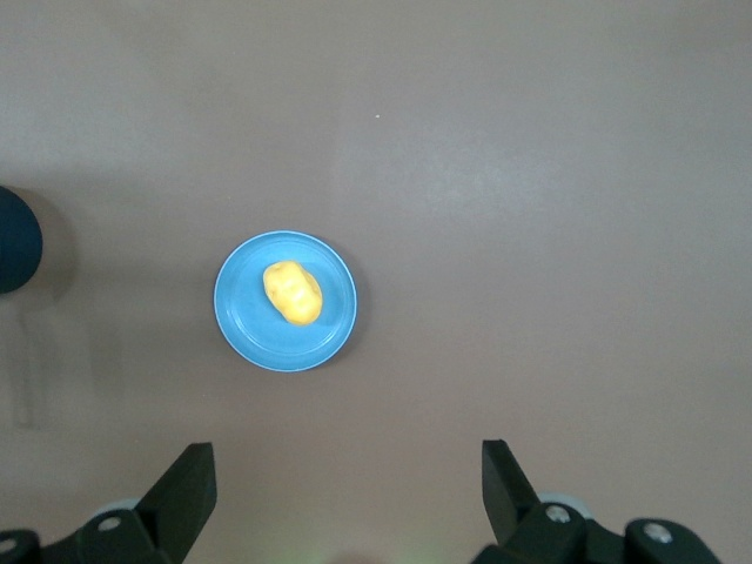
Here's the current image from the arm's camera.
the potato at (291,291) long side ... 93 millimetres
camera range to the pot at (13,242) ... 579 millimetres
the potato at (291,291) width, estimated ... 65 millimetres
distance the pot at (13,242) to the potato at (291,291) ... 362 millimetres
